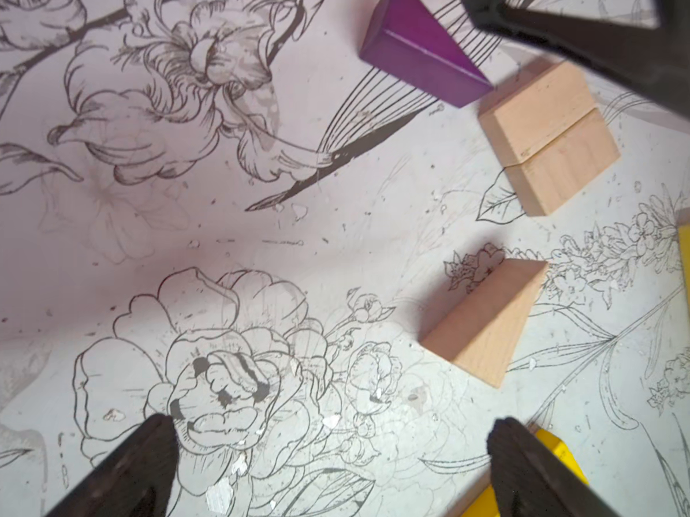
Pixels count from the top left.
<question>Align with the tan rectangular block seen at (552, 176): left or right?</question>
<answer>right</answer>
<question>My hand camera: how far up or down to the tan rectangular block seen at (552, 176) from my aim (cm)?</question>
<answer>up: 1.6 centimetres</answer>
<question>What's the remaining forward stroke to the tan rectangular block seen at (552, 176) (cm)?</question>
<answer>12.6 centimetres</answer>
